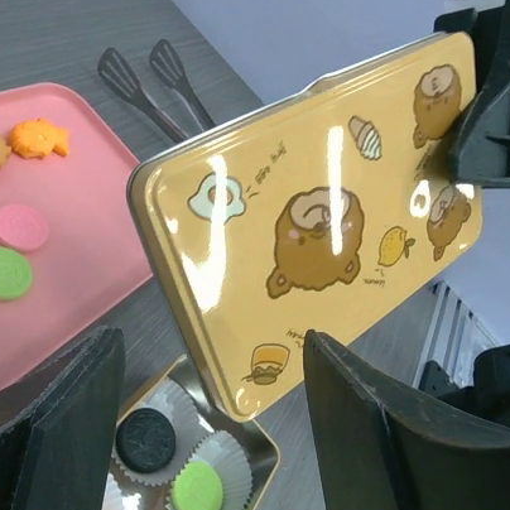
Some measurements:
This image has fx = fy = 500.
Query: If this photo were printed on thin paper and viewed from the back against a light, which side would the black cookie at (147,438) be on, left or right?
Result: Right
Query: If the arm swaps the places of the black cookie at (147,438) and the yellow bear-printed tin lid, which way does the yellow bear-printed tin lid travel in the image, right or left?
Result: Left
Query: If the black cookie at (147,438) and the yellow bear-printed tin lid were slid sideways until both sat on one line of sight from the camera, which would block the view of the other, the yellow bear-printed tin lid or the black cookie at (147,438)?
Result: The yellow bear-printed tin lid
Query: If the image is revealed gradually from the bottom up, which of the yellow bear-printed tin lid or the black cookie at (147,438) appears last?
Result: The yellow bear-printed tin lid
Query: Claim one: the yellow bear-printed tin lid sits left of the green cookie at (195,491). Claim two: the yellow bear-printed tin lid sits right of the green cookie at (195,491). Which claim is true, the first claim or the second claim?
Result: The second claim
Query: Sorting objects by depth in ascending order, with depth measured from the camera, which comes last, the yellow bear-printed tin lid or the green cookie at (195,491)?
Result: The green cookie
